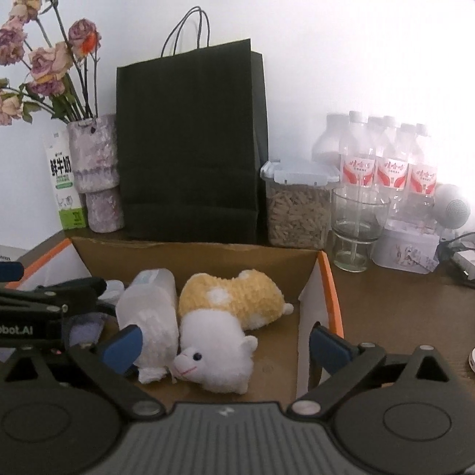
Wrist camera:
> If the camera were centred on the white cap seen at (x=355, y=116) and should pan to centre the plush toy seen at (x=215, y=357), which pan direction would be an error, right or left?
Right
> If the two objects were actually the same size, which would look bigger in the image, the plush toy or the white cap seen at (x=355, y=116)?
The plush toy
> In the horizontal range covered by the white cap seen at (x=355, y=116) and the plush toy, is the white cap seen at (x=355, y=116) at the right or left end?
Right
> For an observer way out past the plush toy and the white cap seen at (x=355, y=116), facing the camera, which would be the background object, the white cap seen at (x=355, y=116) or the plush toy?
The plush toy
